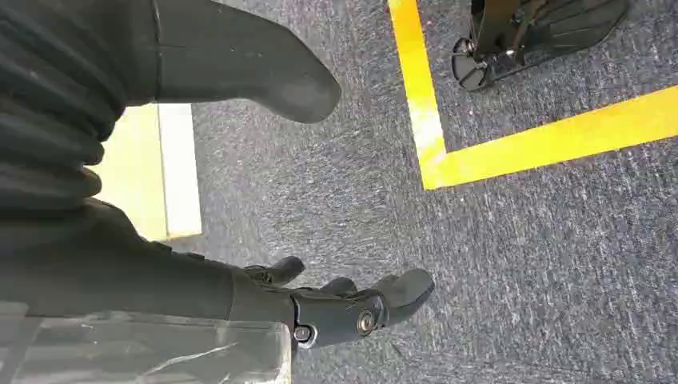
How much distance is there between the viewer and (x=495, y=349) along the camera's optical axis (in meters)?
0.600

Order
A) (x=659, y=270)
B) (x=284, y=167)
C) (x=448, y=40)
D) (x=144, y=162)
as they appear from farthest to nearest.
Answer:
(x=144, y=162)
(x=284, y=167)
(x=448, y=40)
(x=659, y=270)

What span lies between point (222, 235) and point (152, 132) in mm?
534

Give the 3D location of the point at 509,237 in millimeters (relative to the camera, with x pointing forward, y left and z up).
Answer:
(575, -284, -71)

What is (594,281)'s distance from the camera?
497mm

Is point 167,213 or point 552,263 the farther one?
point 167,213

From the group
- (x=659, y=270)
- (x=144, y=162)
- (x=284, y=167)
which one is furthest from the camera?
(x=144, y=162)

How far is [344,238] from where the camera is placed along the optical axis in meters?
0.847

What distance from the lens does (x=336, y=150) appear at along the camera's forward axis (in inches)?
33.62

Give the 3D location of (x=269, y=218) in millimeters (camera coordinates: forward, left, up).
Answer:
(1066, 214, -75)

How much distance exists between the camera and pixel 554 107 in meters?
0.521

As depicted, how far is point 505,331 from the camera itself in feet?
1.926

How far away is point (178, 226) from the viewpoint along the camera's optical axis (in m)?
1.457

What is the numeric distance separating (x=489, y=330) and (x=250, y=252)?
0.784 meters

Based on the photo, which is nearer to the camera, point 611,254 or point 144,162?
point 611,254

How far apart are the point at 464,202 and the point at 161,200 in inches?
51.62

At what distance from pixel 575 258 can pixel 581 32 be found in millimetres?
324

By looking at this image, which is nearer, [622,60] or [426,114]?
[622,60]

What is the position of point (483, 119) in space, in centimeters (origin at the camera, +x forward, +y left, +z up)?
(59.8, -24.9, 13.0)

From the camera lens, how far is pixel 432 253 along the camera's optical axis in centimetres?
68.0

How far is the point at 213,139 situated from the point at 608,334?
4.076 ft

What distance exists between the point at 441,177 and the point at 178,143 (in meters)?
1.166

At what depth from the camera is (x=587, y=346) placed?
507mm
